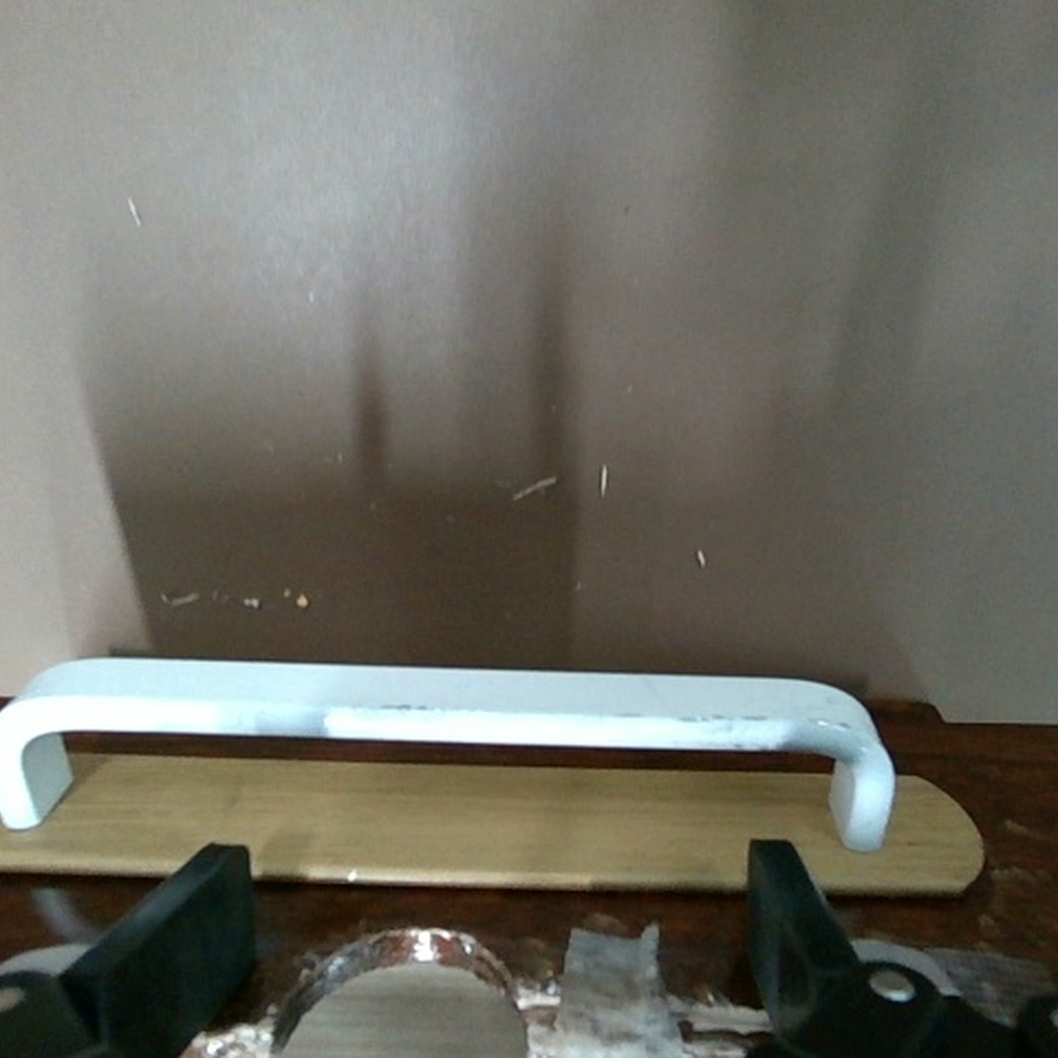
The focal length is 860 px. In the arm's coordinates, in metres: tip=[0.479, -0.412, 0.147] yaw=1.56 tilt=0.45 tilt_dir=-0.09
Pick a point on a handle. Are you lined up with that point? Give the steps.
Handle: at (483, 706)
Spot straight below the gripper: (533, 491)
Error right in the image: about -0.004 m
Error up in the image: about 0.013 m (measured in the arm's xy plane; from this camera angle, the point appears below the landing spot)
Image right, in the arm's axes = (cos(yaw), sin(yaw)) = (cos(1.56), sin(1.56)) = (0.011, 1.000)
Image up, in the arm's axes = (-sin(yaw), cos(yaw)) = (-1.000, 0.011)
Move = error right * image right + error up * image up = -0.004 * (0.011, 1.000) + 0.013 * (-1.000, 0.011) = (-0.013, -0.004) m
Target = tip + move = (0.479, -0.412) + (-0.013, -0.004) = (0.466, -0.416) m
Length of the move = sqrt((-0.013)^2 + (-0.004)^2) = 0.014 m
Lined up (within 0.02 m)? 0.014 < 0.02, so yes
